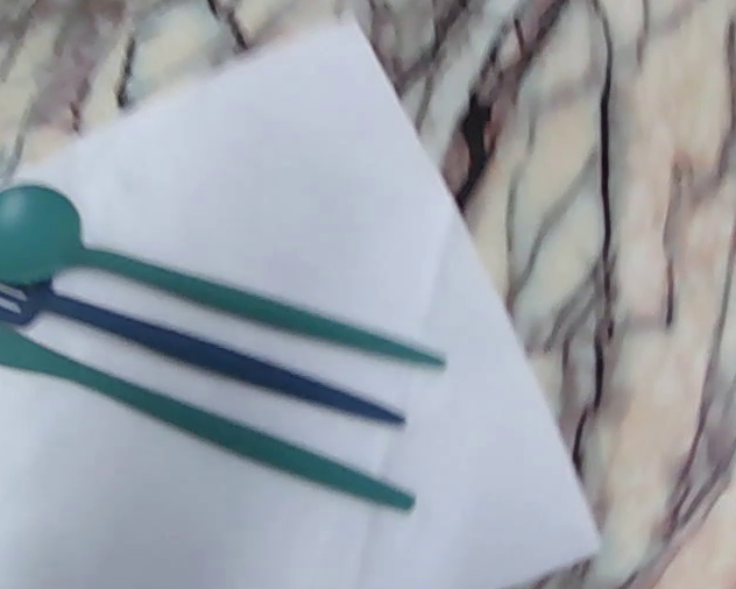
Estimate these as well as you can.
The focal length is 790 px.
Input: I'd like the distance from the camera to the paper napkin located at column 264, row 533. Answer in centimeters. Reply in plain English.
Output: It's 20.5 cm away.
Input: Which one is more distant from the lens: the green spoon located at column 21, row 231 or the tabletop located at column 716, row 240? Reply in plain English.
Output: That would be the green spoon.
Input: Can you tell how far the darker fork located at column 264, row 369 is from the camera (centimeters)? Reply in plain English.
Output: I'd say 22.2 cm.
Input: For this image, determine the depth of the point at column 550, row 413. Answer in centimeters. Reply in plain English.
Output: The depth is 20.2 cm.
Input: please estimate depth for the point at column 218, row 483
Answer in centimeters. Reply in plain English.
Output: It's roughly 21.4 cm from the lens.
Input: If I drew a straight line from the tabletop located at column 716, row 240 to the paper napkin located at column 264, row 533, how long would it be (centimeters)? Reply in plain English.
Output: Around 15.4 cm.
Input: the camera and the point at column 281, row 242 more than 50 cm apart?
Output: No.
